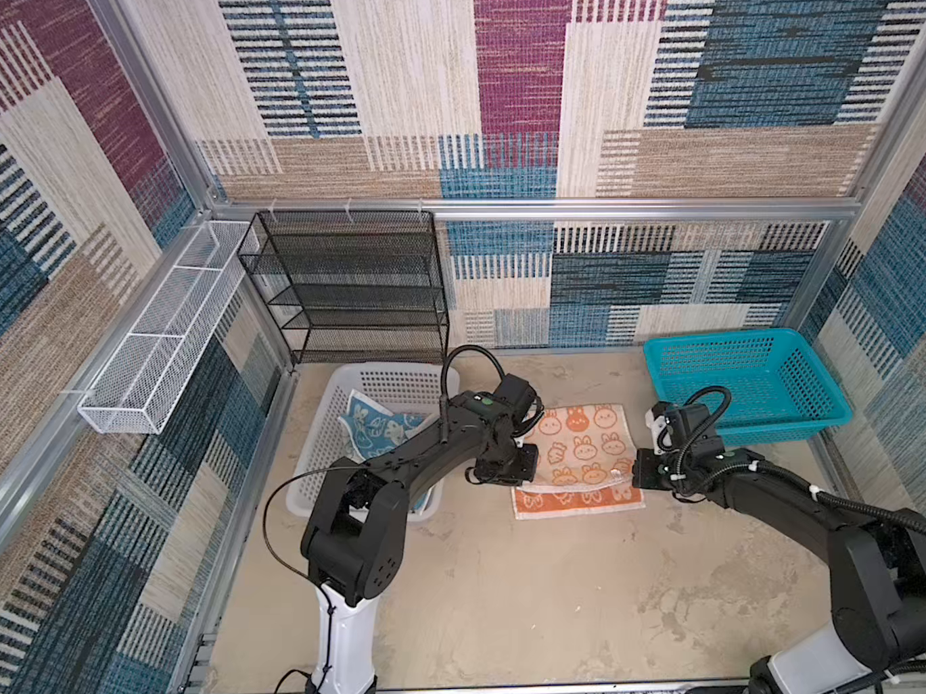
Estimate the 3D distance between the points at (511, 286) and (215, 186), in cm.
58.6
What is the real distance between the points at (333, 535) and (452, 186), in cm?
68.0
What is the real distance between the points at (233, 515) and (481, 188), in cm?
80.2
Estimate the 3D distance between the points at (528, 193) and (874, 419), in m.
0.768
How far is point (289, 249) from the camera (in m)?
1.042
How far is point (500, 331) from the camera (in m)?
1.227
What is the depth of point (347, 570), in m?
0.517
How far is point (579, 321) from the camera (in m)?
1.213
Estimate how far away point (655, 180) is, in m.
0.944
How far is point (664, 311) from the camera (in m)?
1.195
